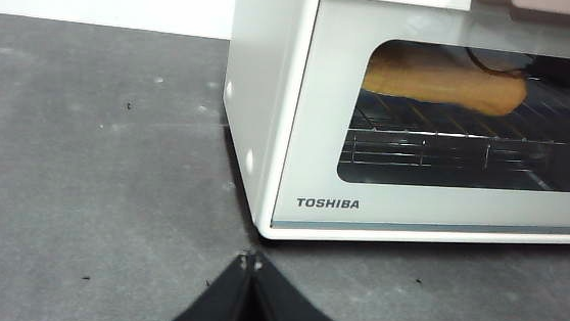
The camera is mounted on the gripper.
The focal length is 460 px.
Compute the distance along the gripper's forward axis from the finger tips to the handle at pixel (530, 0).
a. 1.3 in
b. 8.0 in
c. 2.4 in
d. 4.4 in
d.
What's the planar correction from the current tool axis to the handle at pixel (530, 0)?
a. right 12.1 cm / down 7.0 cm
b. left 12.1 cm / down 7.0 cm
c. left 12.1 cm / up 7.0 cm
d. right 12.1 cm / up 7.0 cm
d.
